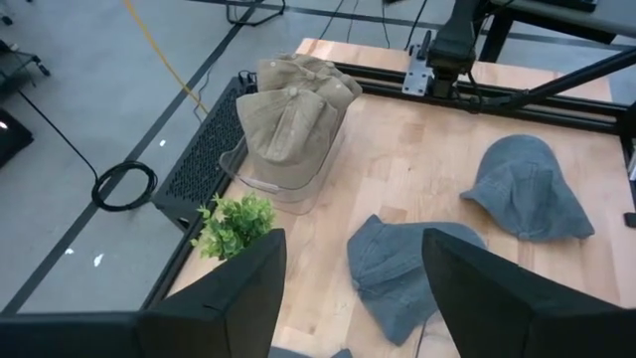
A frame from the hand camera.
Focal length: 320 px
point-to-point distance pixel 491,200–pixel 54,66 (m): 3.23
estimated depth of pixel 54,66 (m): 2.50
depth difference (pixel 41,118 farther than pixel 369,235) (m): 1.63
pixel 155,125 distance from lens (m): 2.04
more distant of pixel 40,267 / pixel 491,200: pixel 40,267
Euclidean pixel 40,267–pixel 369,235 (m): 1.78
